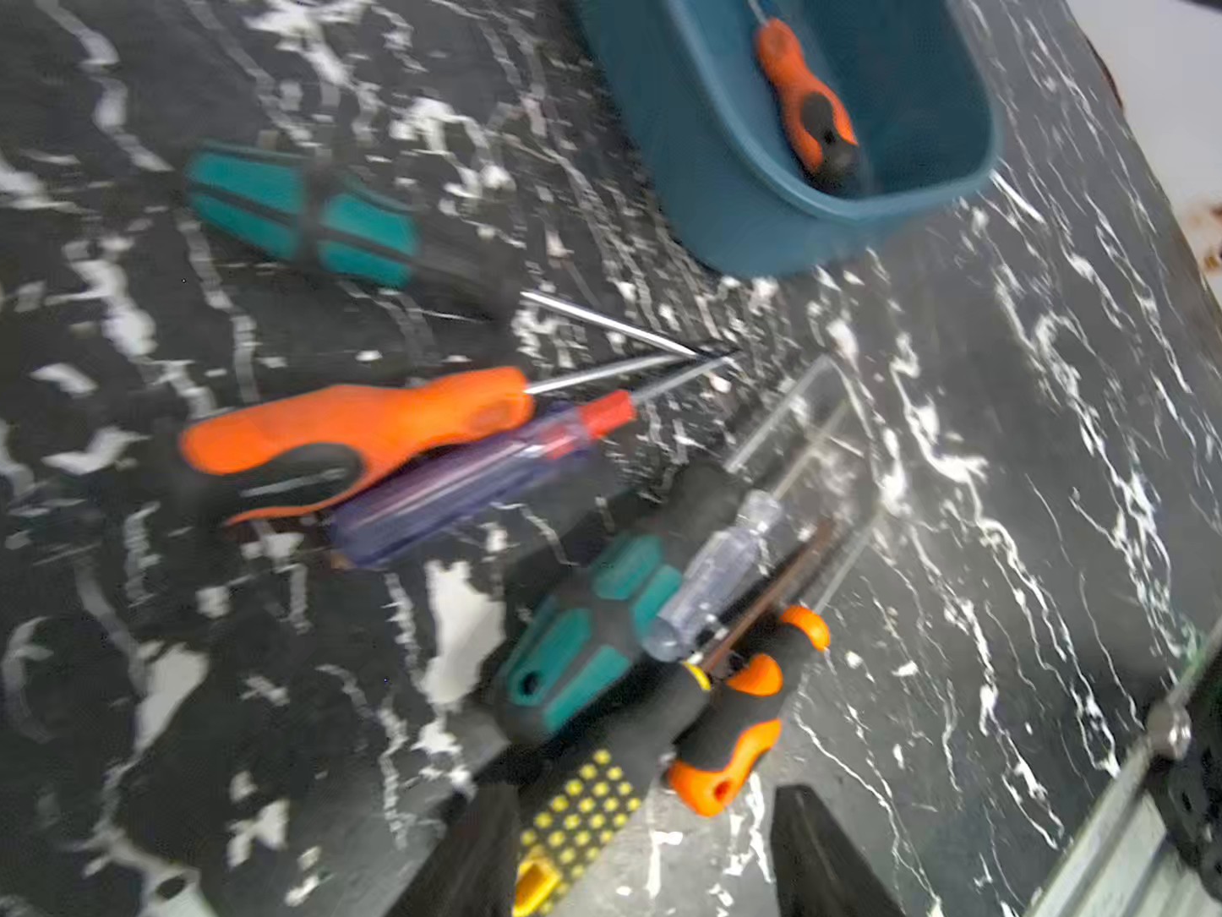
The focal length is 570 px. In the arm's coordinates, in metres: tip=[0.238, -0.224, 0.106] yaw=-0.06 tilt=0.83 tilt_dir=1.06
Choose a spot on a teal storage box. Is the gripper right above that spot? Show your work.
Teal storage box: at (755, 223)
Spot straight below the gripper: (519, 743)
Gap right in the picture ≈ 0.071 m
Gap up in the picture ≈ 0.174 m
Picture right, in the arm's axes = (cos(yaw), sin(yaw)) = (cos(-0.06), sin(-0.06)) = (0.998, -0.060)
Picture up, in the arm's axes = (-sin(yaw), cos(yaw)) = (0.060, 0.998)
Move = gap right · picture right + gap up · picture up = 0.071 · (0.998, -0.060) + 0.174 · (0.060, 0.998) = (0.081, 0.169) m
New position = tip + move = (0.238, -0.224) + (0.081, 0.169) = (0.319, -0.055) m
Distance to move = √(0.081² + 0.169²) = 0.187 m
Lined up (within 0.02 m)? 0.187 ≥ 0.02, so no
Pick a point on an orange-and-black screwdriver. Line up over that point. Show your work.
Orange-and-black screwdriver: at (817, 124)
Spot straight below the gripper: (519, 743)
Gap right in the picture ≈ 0.125 m
Gap up in the picture ≈ 0.258 m
Picture right, in the arm's axes = (cos(yaw), sin(yaw)) = (cos(-0.06), sin(-0.06)) = (0.998, -0.060)
Picture up, in the arm's axes = (-sin(yaw), cos(yaw)) = (0.060, 0.998)
Move = gap right · picture right + gap up · picture up = 0.125 · (0.998, -0.060) + 0.258 · (0.060, 0.998) = (0.140, 0.250) m
New position = tip + move = (0.238, -0.224) + (0.140, 0.250) = (0.378, 0.026) m
Distance to move = √(0.140² + 0.250²) = 0.287 m
Lined up before the move (within 0.02 m)? 0.287 ≥ 0.02, so no
